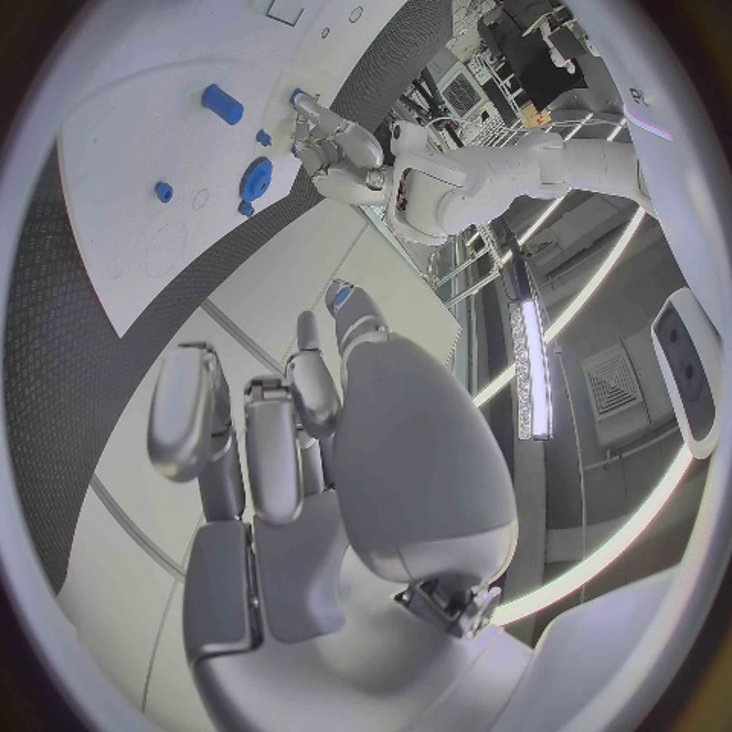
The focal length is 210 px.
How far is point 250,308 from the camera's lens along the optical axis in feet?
4.00

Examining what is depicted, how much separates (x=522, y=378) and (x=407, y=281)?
0.95 m

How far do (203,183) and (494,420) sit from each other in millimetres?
2760

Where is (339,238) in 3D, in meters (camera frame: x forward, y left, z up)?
(1.315, 0.132, 0.707)

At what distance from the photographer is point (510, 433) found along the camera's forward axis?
1.90 meters

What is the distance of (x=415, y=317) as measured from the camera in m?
1.32

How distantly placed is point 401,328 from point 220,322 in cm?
119.0

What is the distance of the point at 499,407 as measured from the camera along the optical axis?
2.11 m

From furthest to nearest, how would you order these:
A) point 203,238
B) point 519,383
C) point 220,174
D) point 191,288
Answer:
1. point 519,383
2. point 191,288
3. point 203,238
4. point 220,174

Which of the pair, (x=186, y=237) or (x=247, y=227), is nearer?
(x=186, y=237)

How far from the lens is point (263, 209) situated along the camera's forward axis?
0.34 meters

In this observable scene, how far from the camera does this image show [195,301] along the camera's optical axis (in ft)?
1.04

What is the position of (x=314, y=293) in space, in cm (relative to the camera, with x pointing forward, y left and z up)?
(130.8, 28.8, 38.4)

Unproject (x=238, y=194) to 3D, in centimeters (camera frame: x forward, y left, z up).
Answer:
(23.6, 18.0, 20.6)

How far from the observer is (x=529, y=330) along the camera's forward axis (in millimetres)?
511

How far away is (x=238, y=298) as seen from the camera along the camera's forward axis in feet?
3.90

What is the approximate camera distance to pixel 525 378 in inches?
19.58

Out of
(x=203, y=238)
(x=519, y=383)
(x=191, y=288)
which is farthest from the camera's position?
(x=519, y=383)

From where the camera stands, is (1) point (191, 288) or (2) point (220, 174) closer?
(2) point (220, 174)

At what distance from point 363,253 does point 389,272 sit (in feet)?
0.69

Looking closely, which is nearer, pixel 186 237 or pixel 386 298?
pixel 186 237

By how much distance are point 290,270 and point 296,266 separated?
4.7cm

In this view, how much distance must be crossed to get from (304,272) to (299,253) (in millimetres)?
109
